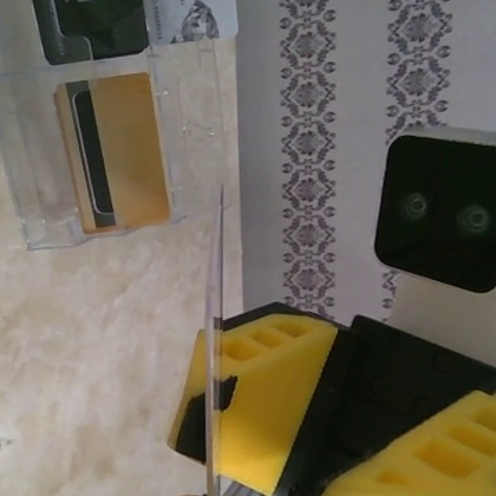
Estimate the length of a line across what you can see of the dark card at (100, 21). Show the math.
Physical size ≈ 5.9 cm
Edge pixels: (39, 29), (145, 16)
Size in pixels = √((145 - 39)² + (29 - 16)²) = 107 px
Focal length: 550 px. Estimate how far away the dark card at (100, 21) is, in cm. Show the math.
Distance from the camera = focal length · physical size / size in pixels = 550 · 5.9 / 107 = 30.3 cm
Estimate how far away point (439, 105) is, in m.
0.64
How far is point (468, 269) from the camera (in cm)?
15.5
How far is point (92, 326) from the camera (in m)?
0.40
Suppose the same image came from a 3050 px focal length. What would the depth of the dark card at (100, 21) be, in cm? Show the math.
Distance from the camera = focal length · physical size / size in pixels = 3050 · 5.9 / 107 = 168.2 cm
